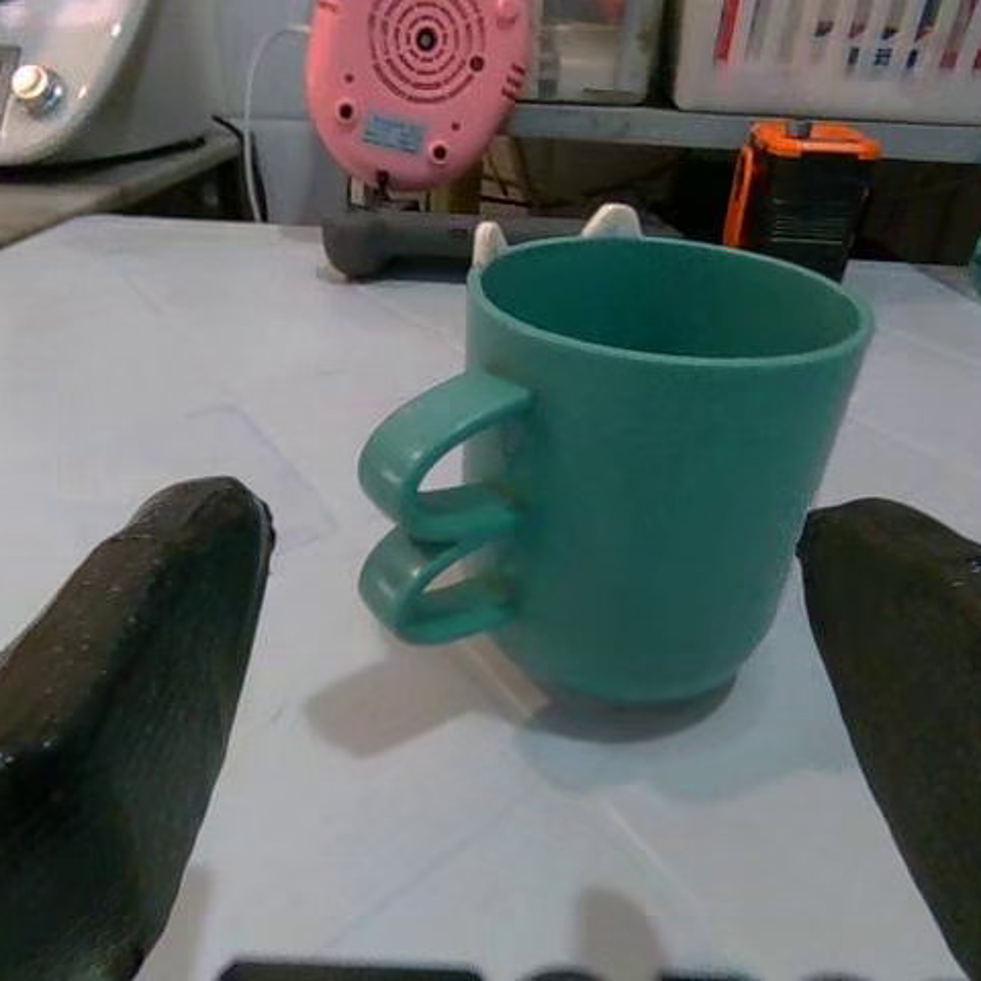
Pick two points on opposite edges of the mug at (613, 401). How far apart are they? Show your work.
True size ≈ 11.2 cm
Edge pixels: (521, 664), (671, 240)
Size in the image = √((671 − 521)² + (664 − 240)²) = 450 px
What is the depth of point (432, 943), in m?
0.154
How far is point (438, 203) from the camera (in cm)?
55.0
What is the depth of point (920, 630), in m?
0.078
